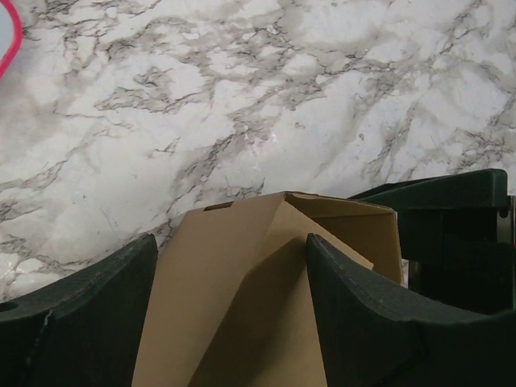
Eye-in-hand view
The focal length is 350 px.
Camera-to-box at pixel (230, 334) range?
5.6 inches.
